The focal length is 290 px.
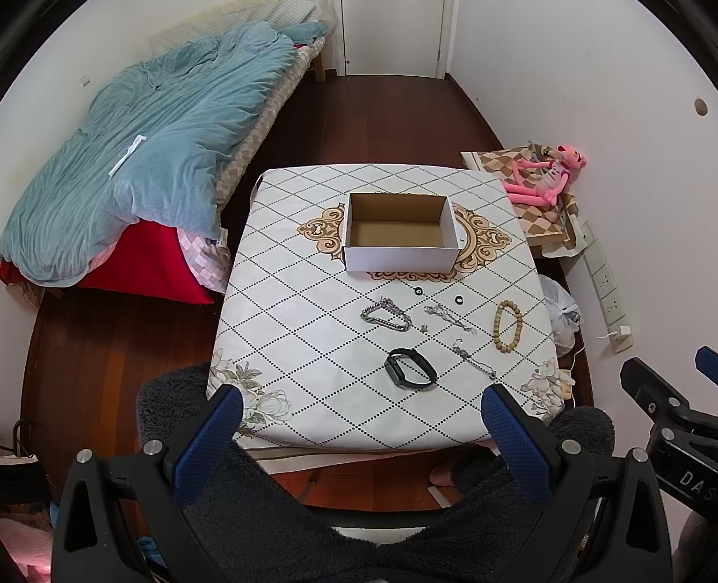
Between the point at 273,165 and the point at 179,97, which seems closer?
the point at 179,97

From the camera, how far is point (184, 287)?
0.675 meters

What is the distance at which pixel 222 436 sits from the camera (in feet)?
0.274

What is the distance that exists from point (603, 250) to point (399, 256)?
2.419 ft

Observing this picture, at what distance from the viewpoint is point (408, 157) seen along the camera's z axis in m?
1.338

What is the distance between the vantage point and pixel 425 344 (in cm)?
41.6

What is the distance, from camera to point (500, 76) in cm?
109.9

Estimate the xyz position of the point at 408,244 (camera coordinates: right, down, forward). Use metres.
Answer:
(0.088, -0.084, 0.502)

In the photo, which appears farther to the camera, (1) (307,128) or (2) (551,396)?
(1) (307,128)

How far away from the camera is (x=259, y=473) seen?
326 mm

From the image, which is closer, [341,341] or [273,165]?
[341,341]

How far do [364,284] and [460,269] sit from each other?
0.561 feet

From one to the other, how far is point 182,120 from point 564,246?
3.954 feet

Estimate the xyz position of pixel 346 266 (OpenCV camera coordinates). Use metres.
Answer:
(-0.021, -0.041, 0.467)

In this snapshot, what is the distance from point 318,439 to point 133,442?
2.920 ft

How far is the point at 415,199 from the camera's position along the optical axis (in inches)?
19.04

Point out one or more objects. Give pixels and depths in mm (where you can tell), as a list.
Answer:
- wooden bead bracelet [508, 327]
- thin silver bracelet [474, 358]
- black watch band [412, 369]
- chunky silver chain [386, 313]
- tangled thin chain [448, 317]
- open white cardboard box [397, 260]: 453 mm

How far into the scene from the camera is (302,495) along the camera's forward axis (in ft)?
2.073
